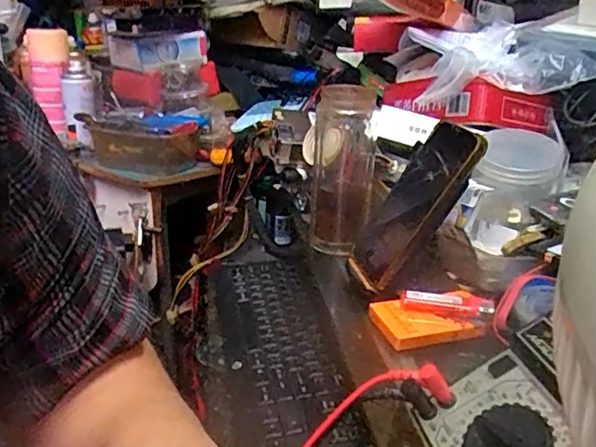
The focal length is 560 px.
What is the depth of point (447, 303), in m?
0.47
